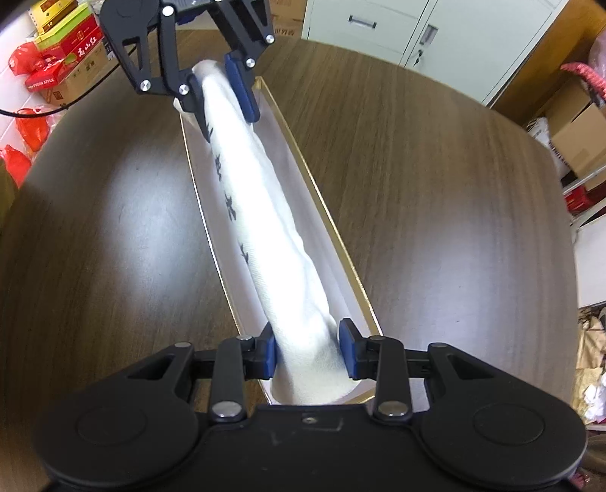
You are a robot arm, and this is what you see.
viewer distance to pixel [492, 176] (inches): 13.8
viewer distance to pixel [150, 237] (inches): 10.2
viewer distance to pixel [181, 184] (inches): 11.0
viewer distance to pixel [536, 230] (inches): 13.3
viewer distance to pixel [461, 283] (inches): 11.5
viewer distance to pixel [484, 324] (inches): 11.1
